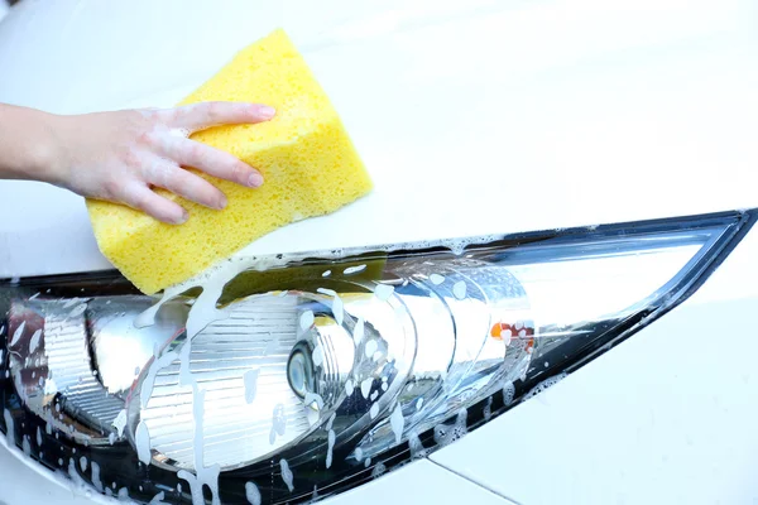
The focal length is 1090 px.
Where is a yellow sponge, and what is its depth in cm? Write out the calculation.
Pixel: (269, 147)
Opposite edges: (128, 278), (327, 99)
Size in pixels = √((327 - 128)² + (278 - 99)²) = 268 px
Actual size ≈ 19.5 cm
Distance = focal length × actual size / size in pixels = 1090 × 19.5 / 268 = 79.3 cm
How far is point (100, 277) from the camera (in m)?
0.83
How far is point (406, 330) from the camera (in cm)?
71.9
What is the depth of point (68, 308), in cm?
81.5
